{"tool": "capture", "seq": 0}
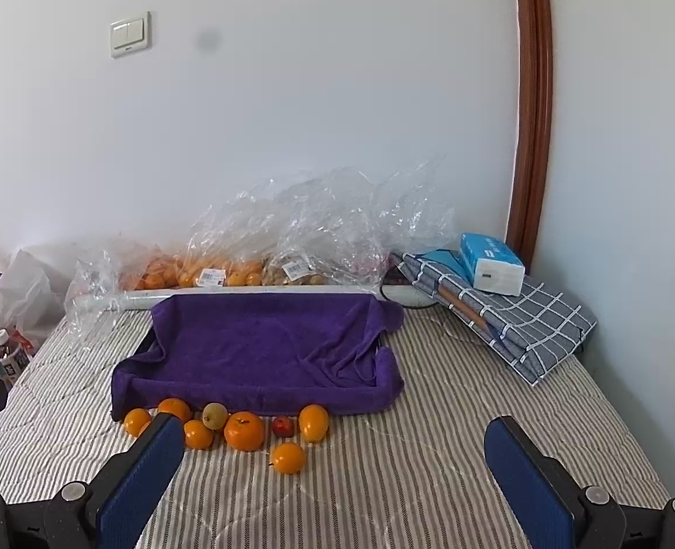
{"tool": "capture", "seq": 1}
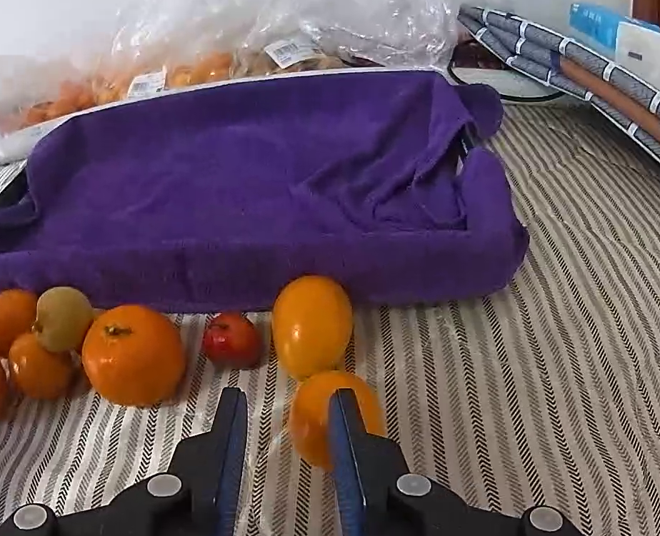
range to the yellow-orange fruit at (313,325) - 0.158 metres
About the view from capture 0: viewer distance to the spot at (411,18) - 0.548 metres
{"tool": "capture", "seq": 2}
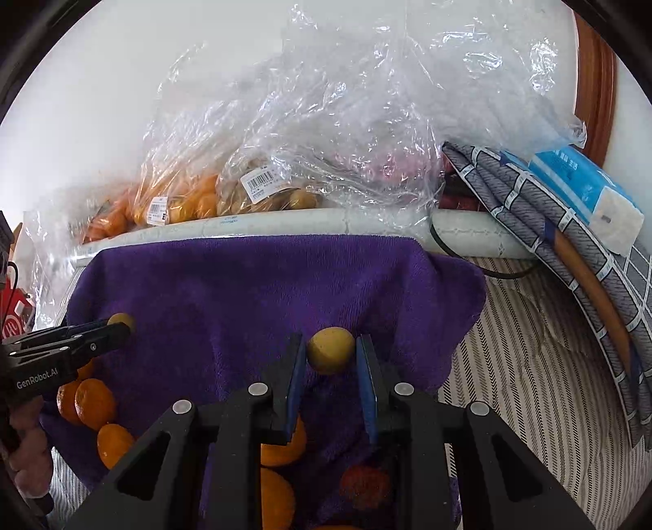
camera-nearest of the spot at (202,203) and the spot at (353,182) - the spot at (353,182)
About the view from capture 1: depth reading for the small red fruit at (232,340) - 0.167 metres
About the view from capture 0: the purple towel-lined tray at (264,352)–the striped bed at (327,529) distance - 0.259 metres
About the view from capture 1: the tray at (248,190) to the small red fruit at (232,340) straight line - 0.125 metres
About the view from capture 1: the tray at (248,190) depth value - 0.266 metres
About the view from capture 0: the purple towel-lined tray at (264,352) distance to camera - 0.466 metres
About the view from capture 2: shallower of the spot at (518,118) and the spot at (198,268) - the spot at (518,118)
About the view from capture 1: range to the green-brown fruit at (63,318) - 0.151 metres
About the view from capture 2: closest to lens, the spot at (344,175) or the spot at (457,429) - the spot at (457,429)
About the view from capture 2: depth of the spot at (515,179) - 0.131 metres
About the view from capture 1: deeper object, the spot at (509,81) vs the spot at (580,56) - the spot at (509,81)
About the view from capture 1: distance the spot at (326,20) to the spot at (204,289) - 0.306 metres
